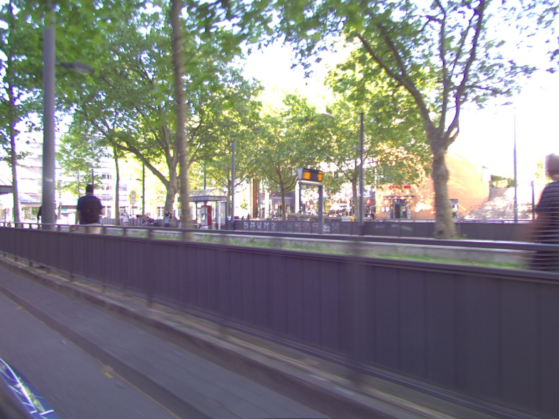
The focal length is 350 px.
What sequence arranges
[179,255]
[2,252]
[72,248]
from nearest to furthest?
[72,248]
[2,252]
[179,255]

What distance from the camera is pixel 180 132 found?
4731 mm

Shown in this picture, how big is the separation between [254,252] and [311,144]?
93.9 ft

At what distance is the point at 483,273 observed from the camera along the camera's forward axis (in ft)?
24.6

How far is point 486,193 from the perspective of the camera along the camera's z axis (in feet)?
203

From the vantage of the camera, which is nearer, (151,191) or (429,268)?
(429,268)

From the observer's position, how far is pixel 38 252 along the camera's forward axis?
7600 mm

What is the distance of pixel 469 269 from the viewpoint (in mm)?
7642

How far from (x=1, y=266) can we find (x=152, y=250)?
17.8 feet

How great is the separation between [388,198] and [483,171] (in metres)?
18.3

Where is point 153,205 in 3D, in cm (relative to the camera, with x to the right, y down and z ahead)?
(-2313, -82, 6587)

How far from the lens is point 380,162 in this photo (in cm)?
3601

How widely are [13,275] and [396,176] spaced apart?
2845 centimetres

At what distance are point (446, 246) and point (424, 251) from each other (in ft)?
2.99

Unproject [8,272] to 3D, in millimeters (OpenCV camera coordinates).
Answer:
(-6562, 1484, 8809)

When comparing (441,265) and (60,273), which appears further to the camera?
(441,265)

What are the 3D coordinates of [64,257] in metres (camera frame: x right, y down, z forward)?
(-3.84, 0.83, 6.44)

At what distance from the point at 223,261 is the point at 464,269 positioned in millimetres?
6795

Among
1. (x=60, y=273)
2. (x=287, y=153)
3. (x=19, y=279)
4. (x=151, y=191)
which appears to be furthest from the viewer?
(x=151, y=191)

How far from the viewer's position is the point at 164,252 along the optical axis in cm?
1353

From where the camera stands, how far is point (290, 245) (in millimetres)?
15270

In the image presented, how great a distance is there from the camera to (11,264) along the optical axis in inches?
347

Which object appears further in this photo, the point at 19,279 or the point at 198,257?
the point at 198,257
